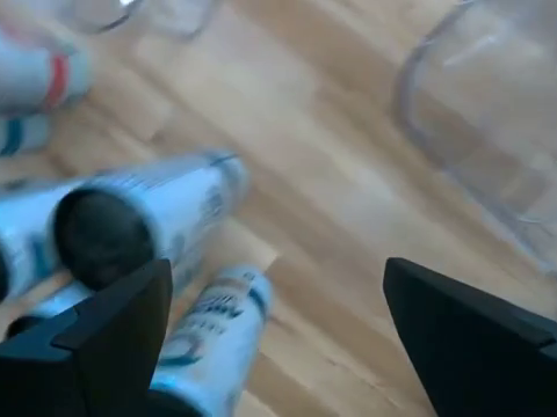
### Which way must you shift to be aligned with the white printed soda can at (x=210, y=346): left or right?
Left for the white printed soda can at (x=210, y=346).

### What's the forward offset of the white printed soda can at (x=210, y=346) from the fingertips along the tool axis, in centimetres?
That'd be 7.6 centimetres.

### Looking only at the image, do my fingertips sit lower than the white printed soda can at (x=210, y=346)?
No.

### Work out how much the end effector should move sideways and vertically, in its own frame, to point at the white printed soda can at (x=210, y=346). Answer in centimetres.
Go 3.1 centimetres to the left and 9.3 centimetres down.

